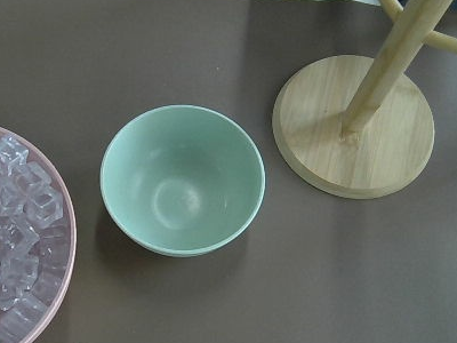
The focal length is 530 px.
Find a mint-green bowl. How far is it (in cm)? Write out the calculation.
Pixel: (183, 178)
Endpoints: (127, 124), (237, 235)
Apparent size = sqrt((237 - 127)^2 + (235 - 124)^2) = 156 px
Actual size: about 13.4 cm
Depth = focal length * actual size / apparent size = 530 * 13.4 / 156 = 45.5 cm
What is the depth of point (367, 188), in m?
0.48
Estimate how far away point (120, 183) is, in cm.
45.5
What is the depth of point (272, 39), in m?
0.54
